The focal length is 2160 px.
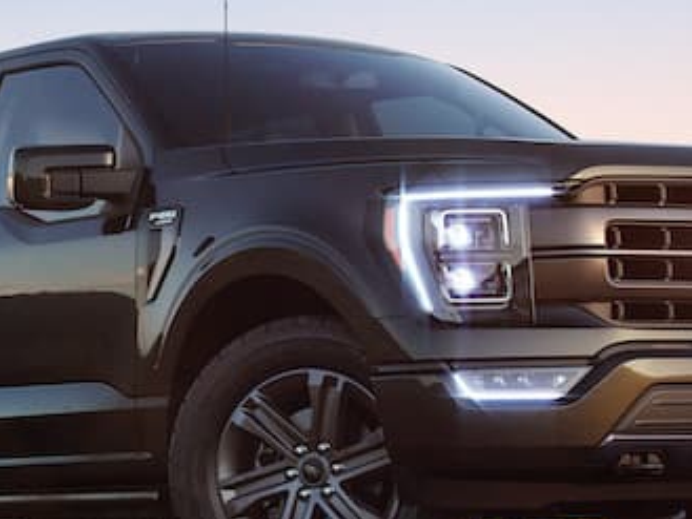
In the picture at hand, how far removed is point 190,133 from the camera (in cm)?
793

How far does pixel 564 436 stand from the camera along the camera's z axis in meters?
6.74

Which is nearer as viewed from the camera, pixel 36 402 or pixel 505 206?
pixel 505 206

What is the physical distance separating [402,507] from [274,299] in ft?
3.25

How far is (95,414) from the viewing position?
7.87 meters

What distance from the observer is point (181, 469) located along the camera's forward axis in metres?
7.29

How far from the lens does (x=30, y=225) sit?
27.0ft

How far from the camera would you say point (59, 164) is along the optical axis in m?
7.52

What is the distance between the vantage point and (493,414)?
673 cm

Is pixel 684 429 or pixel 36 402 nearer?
pixel 684 429

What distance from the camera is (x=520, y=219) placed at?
6.88 m

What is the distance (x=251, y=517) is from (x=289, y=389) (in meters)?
0.45

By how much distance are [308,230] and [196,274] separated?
1.77 feet

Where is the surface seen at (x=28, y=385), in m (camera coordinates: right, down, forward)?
(-1.21, 0.48, 8.17)

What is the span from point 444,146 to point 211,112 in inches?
46.8

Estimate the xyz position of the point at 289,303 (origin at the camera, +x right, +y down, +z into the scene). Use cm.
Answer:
(-20, 15, 749)

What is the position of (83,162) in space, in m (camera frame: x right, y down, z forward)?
(-0.92, -0.34, 7.55)

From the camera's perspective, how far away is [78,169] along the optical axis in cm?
753

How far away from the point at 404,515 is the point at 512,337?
0.66m

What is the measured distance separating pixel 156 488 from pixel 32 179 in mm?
1223
